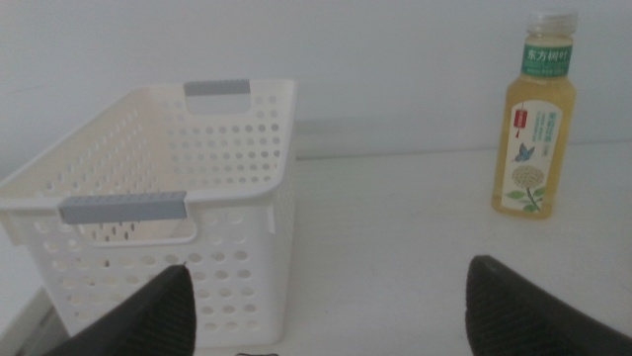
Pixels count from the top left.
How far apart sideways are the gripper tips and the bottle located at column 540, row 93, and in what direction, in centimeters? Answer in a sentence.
To be in line with the bottle located at column 540, row 93, the fingertips should slide 20.2 centimeters to the right.
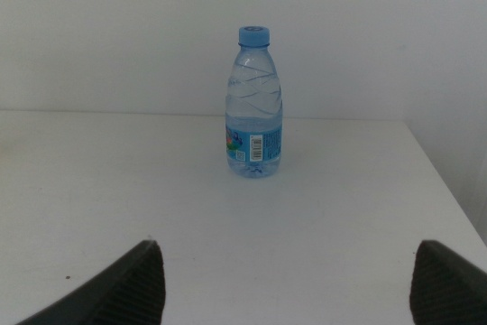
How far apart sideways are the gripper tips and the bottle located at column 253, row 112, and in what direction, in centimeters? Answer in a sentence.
To be in line with the bottle located at column 253, row 112, the fingertips should slide 2.1 centimeters to the left.
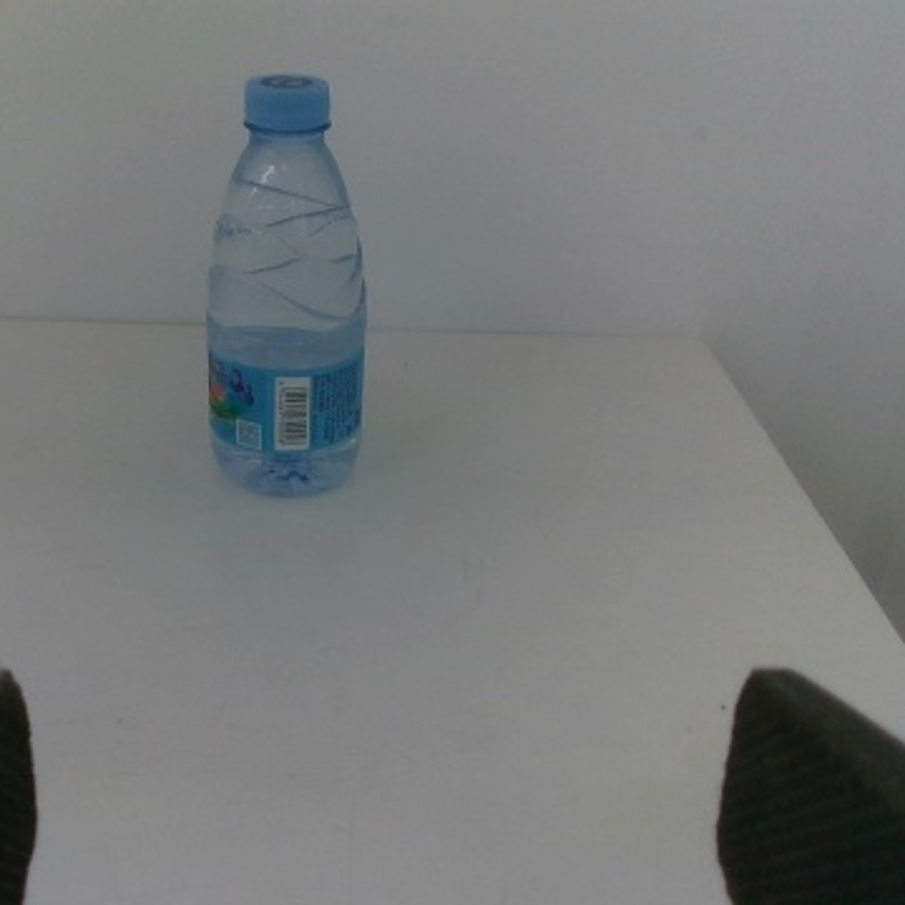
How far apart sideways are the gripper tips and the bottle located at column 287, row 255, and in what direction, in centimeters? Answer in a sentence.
To be in line with the bottle located at column 287, row 255, the fingertips should slide 1.9 centimeters to the left.
